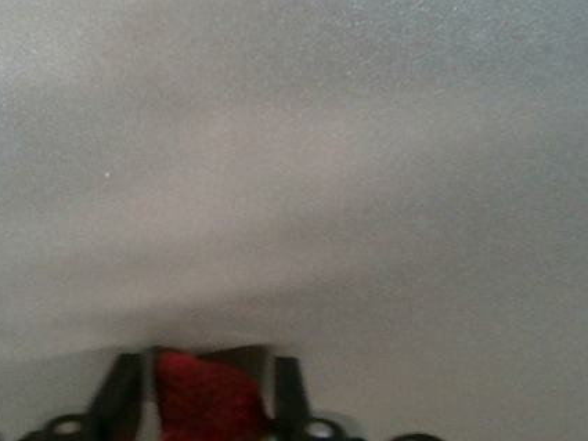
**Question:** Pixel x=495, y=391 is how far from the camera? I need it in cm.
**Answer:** 18.0cm.

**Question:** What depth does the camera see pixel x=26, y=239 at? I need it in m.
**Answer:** 0.138m.

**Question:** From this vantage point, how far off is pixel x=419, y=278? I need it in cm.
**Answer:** 16.3cm.

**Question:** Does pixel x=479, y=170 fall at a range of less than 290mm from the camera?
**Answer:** Yes.

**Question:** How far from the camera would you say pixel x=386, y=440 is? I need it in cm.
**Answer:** 17.8cm.

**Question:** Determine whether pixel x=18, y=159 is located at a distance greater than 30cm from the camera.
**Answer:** No.

